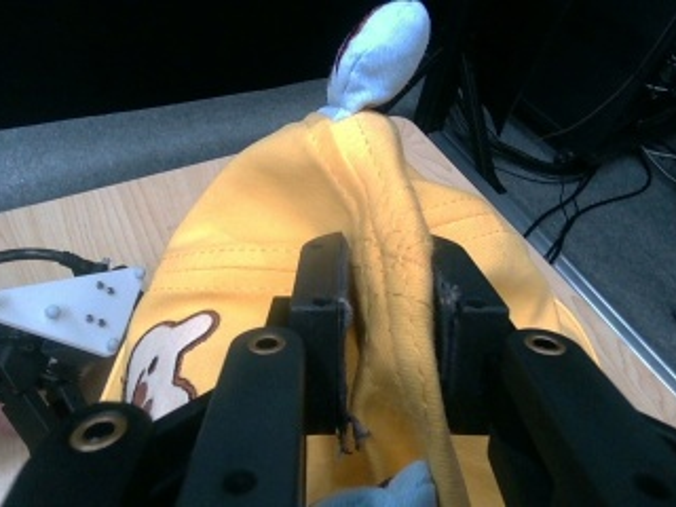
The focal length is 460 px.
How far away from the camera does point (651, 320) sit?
123.4 centimetres

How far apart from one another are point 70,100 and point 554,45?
141.7 cm

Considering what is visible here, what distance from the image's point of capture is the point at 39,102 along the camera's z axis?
4.293 feet

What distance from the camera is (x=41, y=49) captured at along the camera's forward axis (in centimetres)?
120.4

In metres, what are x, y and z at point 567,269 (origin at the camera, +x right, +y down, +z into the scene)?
(0.652, 0.045, 1.310)

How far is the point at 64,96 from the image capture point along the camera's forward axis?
4.334ft

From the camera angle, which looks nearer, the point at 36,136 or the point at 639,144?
the point at 36,136

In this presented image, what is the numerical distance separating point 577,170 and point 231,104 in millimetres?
1225

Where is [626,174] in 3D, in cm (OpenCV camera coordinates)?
(102.2, -28.1, 163.0)

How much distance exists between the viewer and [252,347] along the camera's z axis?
71 millimetres

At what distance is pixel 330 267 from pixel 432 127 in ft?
5.370

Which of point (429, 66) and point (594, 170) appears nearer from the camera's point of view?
point (429, 66)

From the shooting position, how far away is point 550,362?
6.7 cm

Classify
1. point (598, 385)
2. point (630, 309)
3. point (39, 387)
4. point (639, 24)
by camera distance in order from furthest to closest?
point (630, 309) > point (639, 24) > point (39, 387) > point (598, 385)

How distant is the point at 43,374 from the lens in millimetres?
266

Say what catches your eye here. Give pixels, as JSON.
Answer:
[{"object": "ear", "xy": [377, 49]}, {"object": "hat", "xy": [235, 231]}]

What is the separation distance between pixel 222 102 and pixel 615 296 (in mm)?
1368

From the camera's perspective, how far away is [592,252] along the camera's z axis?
1.369m
